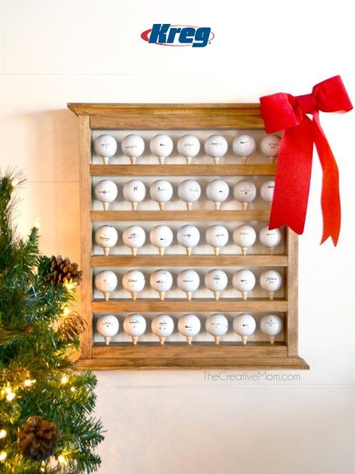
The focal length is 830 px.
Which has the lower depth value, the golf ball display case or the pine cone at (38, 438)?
The pine cone.
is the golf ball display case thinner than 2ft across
Yep.
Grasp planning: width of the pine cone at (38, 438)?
0.2ft.
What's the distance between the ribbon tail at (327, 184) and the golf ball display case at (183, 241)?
1.0ft.
